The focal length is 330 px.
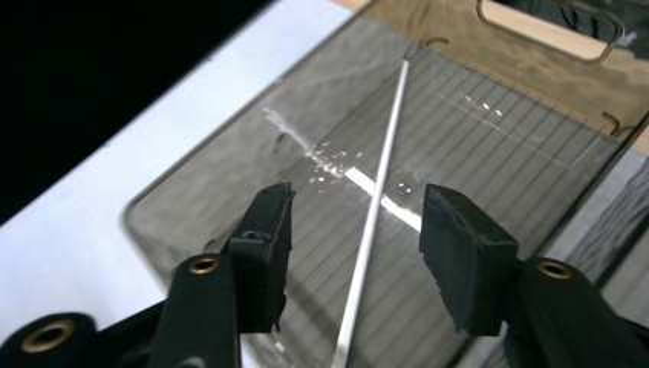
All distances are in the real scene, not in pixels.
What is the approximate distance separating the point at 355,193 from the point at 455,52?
141 mm

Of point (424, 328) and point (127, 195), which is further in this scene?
point (127, 195)

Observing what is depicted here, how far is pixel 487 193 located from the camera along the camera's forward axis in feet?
0.689

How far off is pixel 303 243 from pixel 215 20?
0.939 feet

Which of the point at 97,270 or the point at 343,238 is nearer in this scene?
the point at 343,238

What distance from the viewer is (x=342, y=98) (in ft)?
0.795

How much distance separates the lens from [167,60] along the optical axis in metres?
0.355

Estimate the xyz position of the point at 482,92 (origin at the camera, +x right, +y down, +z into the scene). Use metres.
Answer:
(0.116, -0.066, 0.242)

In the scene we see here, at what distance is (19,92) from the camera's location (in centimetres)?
29.4

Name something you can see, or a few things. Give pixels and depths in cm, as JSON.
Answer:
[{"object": "thin white chopstick", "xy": [375, 207], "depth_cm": 22.1}]

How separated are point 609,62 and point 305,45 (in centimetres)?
22.3

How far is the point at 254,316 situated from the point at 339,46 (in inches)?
7.10

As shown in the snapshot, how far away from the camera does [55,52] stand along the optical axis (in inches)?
11.78

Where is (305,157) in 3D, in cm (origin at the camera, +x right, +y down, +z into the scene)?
(-1.4, -2.0, 25.0)

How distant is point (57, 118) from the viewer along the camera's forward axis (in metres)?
0.316

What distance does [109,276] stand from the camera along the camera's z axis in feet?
0.805

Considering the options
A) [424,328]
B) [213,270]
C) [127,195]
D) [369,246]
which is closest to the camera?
[213,270]

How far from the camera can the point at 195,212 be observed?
208 mm
